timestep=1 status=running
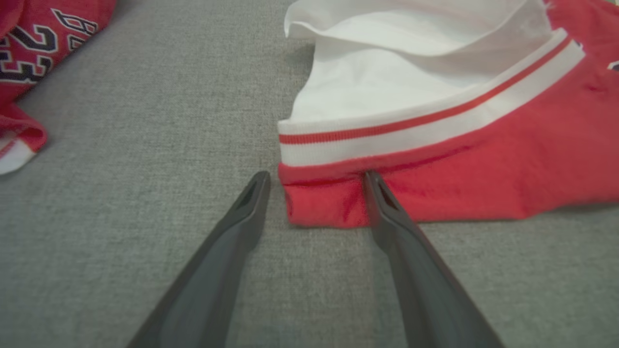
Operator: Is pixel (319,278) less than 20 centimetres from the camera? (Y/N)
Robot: Y.
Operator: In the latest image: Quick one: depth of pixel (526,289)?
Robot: I'd estimate 8.5 centimetres.
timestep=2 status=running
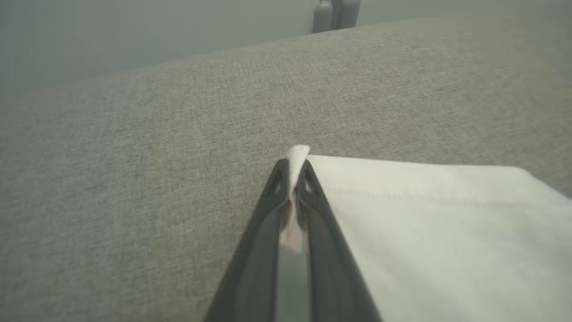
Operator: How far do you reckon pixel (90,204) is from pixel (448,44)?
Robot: Around 25.2 centimetres, point to point.
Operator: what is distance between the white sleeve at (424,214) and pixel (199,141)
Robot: Around 11.2 centimetres, point to point.
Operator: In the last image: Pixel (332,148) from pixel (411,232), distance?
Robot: It's about 5.0 centimetres.
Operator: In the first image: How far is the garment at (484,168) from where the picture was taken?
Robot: It's roughly 10.2 centimetres from the lens.
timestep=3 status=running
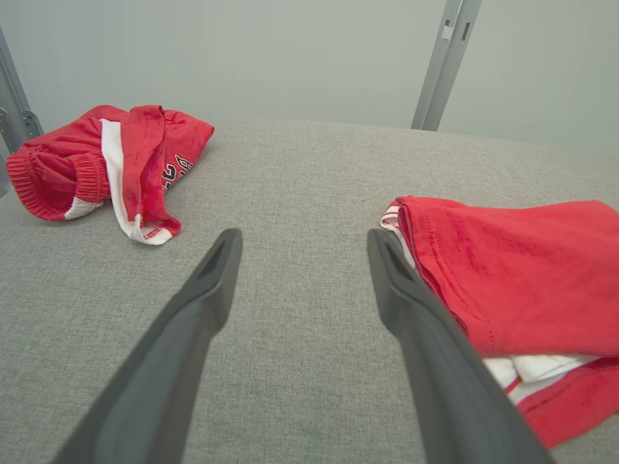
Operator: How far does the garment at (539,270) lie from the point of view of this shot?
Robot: Roughly 21.4 centimetres from the viewpoint.
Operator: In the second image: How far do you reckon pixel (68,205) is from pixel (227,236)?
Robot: It comes to 7.8 centimetres.
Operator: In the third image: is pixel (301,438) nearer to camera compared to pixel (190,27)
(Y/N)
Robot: Y.
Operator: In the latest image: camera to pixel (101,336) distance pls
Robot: I'd estimate 18.4 centimetres.
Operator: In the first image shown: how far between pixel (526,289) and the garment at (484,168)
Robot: About 4.9 centimetres.
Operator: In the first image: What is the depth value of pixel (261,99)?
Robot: 12.3 centimetres.
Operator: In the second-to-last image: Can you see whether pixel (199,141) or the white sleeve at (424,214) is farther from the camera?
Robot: Pixel (199,141) is deeper.
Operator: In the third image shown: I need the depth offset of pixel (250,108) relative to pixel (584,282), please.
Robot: Pixel (250,108) is 54.9 centimetres farther back.
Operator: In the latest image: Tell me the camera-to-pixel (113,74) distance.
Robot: It's 69.6 centimetres away.
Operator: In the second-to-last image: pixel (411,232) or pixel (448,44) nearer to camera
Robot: Pixel (411,232) is nearer.
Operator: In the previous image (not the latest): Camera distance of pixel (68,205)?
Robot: About 9.6 centimetres.
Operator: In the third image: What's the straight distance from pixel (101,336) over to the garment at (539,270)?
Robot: Estimated: 28.3 centimetres.
